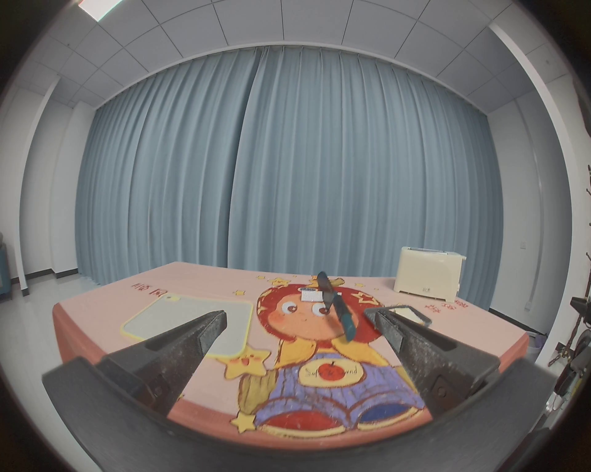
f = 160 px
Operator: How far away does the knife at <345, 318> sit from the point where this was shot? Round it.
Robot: around 0.28 metres
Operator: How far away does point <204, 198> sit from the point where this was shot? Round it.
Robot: around 1.14 metres
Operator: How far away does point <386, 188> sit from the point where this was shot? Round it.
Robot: around 1.14 metres
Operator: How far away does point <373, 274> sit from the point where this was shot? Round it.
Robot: around 1.20 metres
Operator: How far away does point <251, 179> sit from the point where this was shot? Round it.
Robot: around 1.15 metres
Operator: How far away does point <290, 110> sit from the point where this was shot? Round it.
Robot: around 1.09 metres
